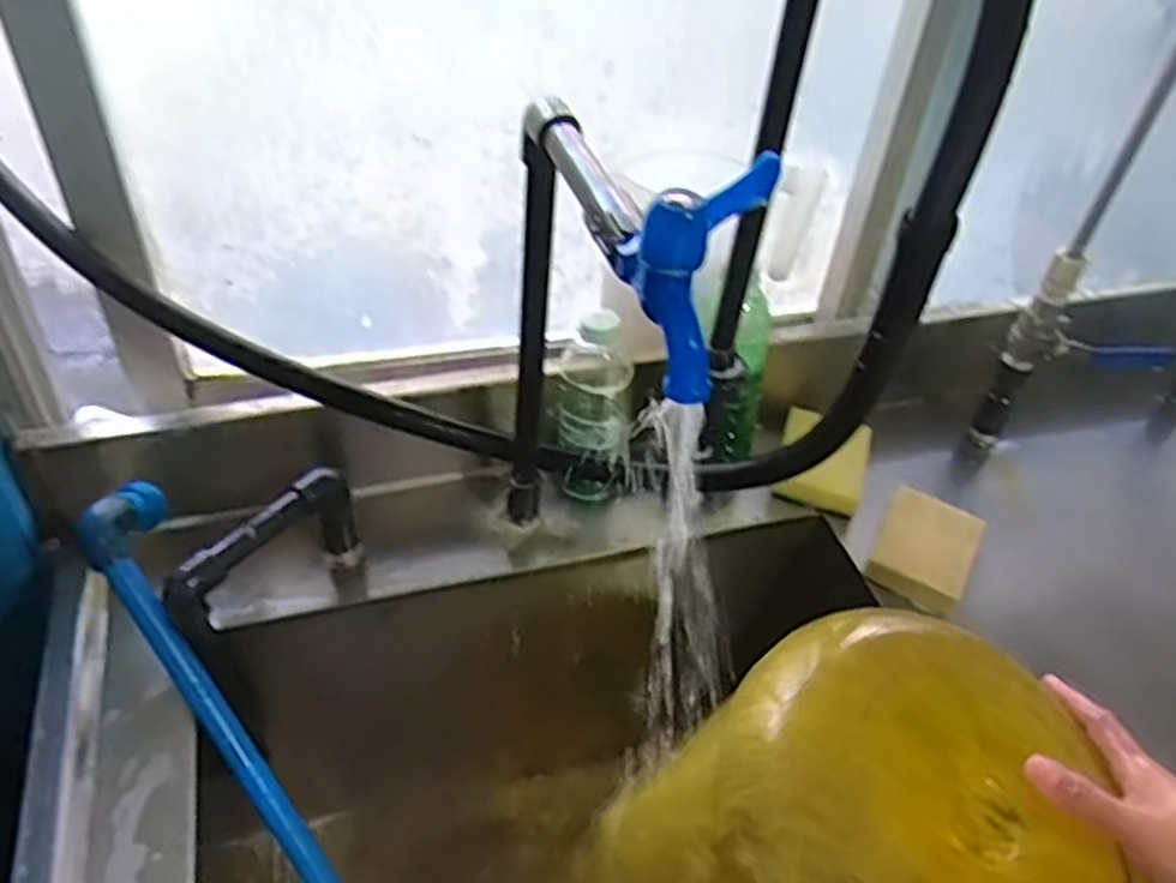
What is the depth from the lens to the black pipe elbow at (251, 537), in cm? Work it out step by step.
Edge pixels: (169, 616), (351, 494)
Actual span across the line of sight ~ 16.0 cm
Span in pixels = sqrt((351 - 169)**2 + (616 - 494)**2) = 219 px
Focal length ~ 900 px
Depth = focal length * actual span / span in pixels = 900 * 16.0 / 219 = 65.8 cm
